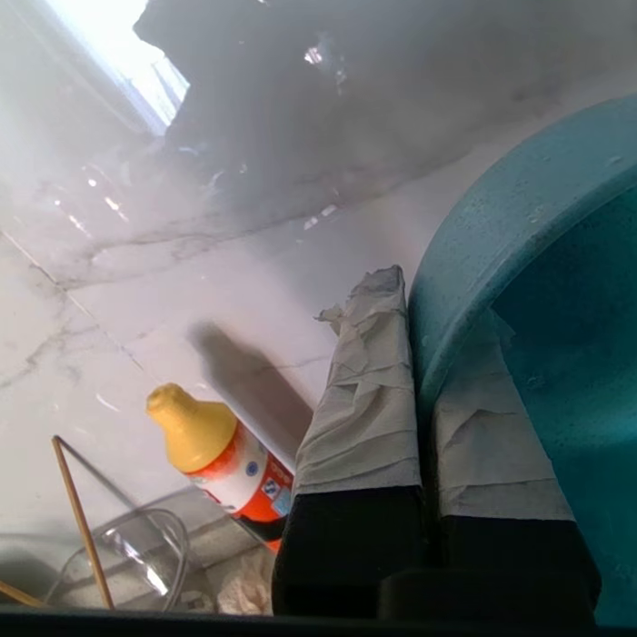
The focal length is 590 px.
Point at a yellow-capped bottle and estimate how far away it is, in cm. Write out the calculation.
Location: (220, 464)
Opposite edges: (198, 487), (251, 434)
Apparent size = sqrt((251 - 198)^2 + (487 - 434)^2) = 75 px
Physical size ≈ 4.9 cm
Distance from the camera = focal length * physical size / apparent size = 590 * 4.9 / 75 = 38.5 cm
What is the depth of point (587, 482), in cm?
17.6
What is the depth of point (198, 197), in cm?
37.9
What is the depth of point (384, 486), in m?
0.08
